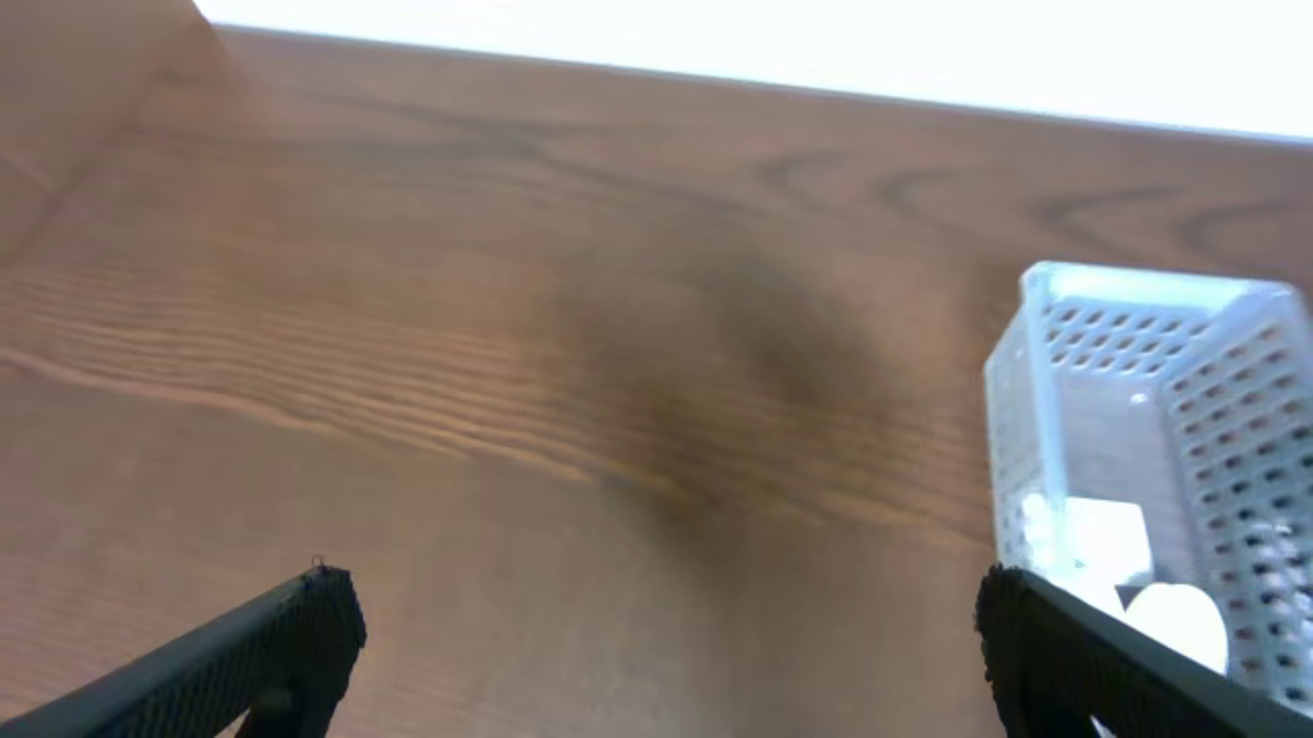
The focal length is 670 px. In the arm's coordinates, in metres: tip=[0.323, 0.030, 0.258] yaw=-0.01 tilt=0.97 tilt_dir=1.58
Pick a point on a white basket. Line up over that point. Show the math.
White basket: at (1151, 361)
Spot straight below the gripper: (666, 704)
Gap right in the picture ≈ 0.284 m
Gap up in the picture ≈ 0.181 m
Picture right, in the arm's axes = (cos(yaw), sin(yaw)) = (cos(-0.01), sin(-0.01)) = (1.000, -0.010)
Picture up, in the arm's axes = (-sin(yaw), cos(yaw)) = (0.010, 1.000)
Move = gap right × picture right + gap up × picture up = 0.284 × (1.000, -0.010) + 0.181 × (0.010, 1.000) = (0.286, 0.178) m
Goal = tip + move = (0.323, 0.030) + (0.286, 0.178) = (0.609, 0.208) m
Distance to move = √(0.286² + 0.178²) = 0.337 m
Lined up already (within 0.02 m)? 0.337 ≥ 0.02, so no
